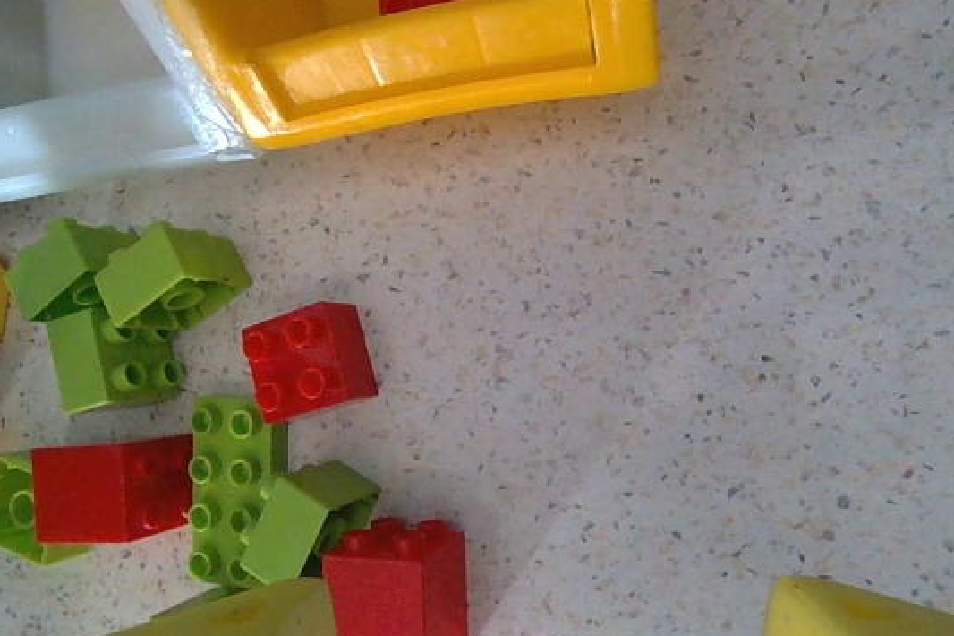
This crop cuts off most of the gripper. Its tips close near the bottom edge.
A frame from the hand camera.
Exercise: find the lateral displacement from the fingertips to the adjoining white bin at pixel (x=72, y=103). Answer in centimetres. No need to be exact. 14 left
Exercise: find the lateral displacement from the fingertips to the yellow container at pixel (x=271, y=4). Answer in centimetres. No need to be exact. 8 left
Exercise: find the lateral displacement from the fingertips to the red lego at pixel (x=398, y=579). Answer in centimetres. No need to be exact. 4 left
